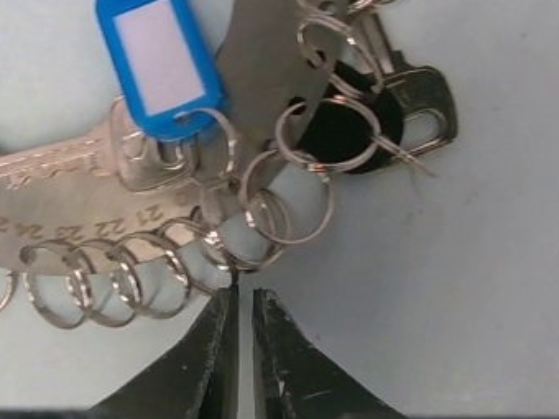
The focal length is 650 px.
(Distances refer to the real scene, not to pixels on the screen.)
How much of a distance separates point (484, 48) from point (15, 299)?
13.1 centimetres

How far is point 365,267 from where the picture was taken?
0.502 feet

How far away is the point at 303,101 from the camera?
0.505 ft

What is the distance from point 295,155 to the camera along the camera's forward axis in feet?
0.503

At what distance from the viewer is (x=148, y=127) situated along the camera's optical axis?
154mm

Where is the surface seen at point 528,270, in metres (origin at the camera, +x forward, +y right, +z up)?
(0.149, 0.057, -0.014)

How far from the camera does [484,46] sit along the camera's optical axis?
6.01 inches

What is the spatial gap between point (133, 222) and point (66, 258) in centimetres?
2.0

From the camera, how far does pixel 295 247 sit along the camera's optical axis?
15.5 cm

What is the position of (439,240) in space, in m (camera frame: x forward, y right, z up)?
(0.151, 0.037, -0.007)

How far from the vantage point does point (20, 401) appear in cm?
16.1

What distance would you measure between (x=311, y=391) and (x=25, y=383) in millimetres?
103

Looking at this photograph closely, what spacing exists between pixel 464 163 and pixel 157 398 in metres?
0.096

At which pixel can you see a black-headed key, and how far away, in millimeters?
[349,130], 154 millimeters

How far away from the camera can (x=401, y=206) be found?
153mm
